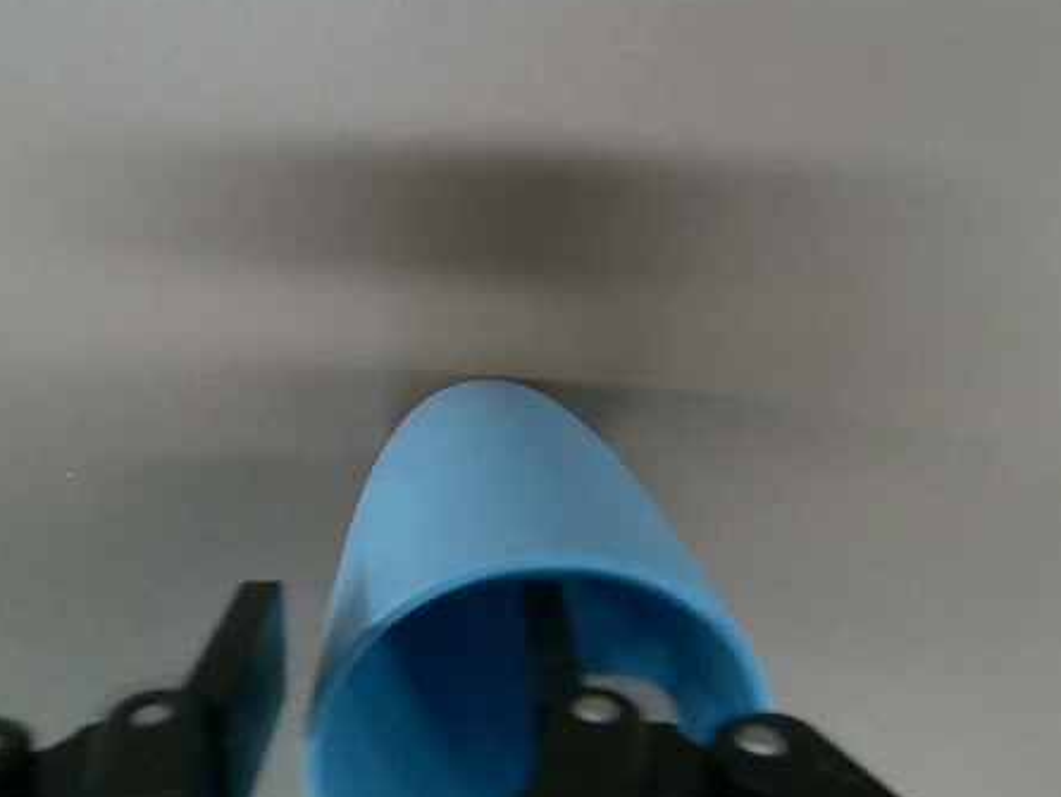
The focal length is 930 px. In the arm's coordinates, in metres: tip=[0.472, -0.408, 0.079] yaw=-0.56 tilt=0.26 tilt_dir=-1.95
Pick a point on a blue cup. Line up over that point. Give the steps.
Blue cup: at (492, 490)
Spot straight below the gripper: (399, 459)
Offset right in the picture ≈ 0.018 m
Offset up in the picture ≈ 0.022 m (measured in the arm's xy plane; from this camera angle, the point appears below the landing spot)
Picture right, in the arm's axes = (cos(yaw), sin(yaw)) = (cos(-0.56), sin(-0.56)) = (0.847, -0.531)
Picture up, in the arm's axes = (-sin(yaw), cos(yaw)) = (0.531, 0.847)
Move = offset right × picture right + offset up × picture up = 0.018 × (0.847, -0.531) + 0.022 × (0.531, 0.847) = (0.027, 0.009) m
Target = tip + move = (0.472, -0.408) + (0.027, 0.009) = (0.499, -0.399) m
Length of the move = √(0.027² + 0.009²) = 0.028 m
Lined up before moving (within 0.02 m)? 0.028 ≥ 0.02, so no
